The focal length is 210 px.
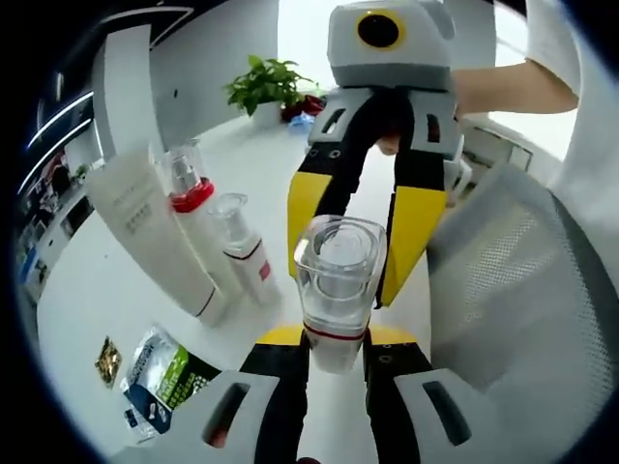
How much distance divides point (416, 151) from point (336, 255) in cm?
6.2

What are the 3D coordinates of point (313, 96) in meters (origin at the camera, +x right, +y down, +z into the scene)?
(-0.078, -0.710, 0.843)

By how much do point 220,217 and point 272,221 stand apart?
183 millimetres

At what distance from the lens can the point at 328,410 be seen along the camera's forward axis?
0.127 meters

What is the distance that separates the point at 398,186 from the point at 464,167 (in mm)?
1232

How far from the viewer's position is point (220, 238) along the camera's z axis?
5.46 inches

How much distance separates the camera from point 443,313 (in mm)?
186

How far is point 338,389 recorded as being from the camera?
0.142 metres

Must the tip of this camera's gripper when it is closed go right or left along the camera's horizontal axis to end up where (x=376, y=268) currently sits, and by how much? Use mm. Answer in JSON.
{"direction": "right", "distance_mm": 17}

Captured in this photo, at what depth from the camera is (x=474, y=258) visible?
0.610 ft

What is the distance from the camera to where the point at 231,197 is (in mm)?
135

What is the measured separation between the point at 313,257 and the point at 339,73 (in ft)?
0.404

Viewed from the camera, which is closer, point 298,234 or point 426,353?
point 298,234

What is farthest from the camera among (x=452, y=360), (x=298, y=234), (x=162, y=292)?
(x=162, y=292)

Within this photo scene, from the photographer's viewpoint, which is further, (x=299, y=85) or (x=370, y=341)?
(x=299, y=85)

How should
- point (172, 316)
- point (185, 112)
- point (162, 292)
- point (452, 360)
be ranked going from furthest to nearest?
1. point (185, 112)
2. point (162, 292)
3. point (172, 316)
4. point (452, 360)

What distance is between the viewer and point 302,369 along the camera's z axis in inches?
2.88

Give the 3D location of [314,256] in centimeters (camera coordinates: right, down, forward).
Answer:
(-0.5, 0.6, 6.4)

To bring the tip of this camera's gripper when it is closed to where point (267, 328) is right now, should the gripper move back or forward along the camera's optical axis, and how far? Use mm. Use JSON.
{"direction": "forward", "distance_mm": 60}

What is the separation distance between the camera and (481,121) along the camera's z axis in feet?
4.634

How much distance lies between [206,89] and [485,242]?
9.831 ft

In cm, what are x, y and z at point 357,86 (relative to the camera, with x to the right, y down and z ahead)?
(1.9, -10.5, 11.2)

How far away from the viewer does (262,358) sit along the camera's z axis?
0.074 meters

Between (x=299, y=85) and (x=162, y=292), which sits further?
(x=299, y=85)

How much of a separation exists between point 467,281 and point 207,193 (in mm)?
263

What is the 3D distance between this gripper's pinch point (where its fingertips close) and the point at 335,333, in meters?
0.046

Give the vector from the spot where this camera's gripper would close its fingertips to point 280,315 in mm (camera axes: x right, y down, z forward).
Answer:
(-47, 29, 72)
